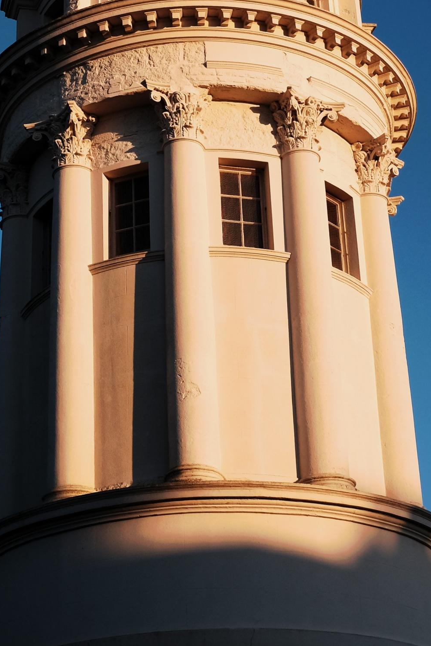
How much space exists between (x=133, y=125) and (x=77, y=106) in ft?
3.78

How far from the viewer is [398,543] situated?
24247 mm

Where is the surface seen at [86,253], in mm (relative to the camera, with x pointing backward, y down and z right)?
(-25905, -1281, -2386)

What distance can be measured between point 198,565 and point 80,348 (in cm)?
467

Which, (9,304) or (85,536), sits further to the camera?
(9,304)

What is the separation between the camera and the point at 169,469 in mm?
23357

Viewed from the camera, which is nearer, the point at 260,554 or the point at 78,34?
the point at 260,554

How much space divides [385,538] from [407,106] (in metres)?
10.5

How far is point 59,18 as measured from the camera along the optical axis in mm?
27504

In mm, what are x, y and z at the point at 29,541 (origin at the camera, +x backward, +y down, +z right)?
(-24122, 3658, -3148)

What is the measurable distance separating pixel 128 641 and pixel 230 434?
3918mm

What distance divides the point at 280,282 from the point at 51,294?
4.21 meters

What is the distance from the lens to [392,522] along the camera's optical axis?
2409cm

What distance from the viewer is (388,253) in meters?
28.4

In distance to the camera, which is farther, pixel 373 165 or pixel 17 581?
pixel 373 165

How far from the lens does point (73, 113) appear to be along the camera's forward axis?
87.7 feet

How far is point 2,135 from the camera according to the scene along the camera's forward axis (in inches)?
1154

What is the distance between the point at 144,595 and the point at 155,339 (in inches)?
181

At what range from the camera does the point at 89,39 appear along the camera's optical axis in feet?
88.8

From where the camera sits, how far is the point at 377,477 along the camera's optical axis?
1025 inches

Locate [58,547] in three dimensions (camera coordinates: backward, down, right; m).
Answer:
(-23.69, 3.70, -2.61)
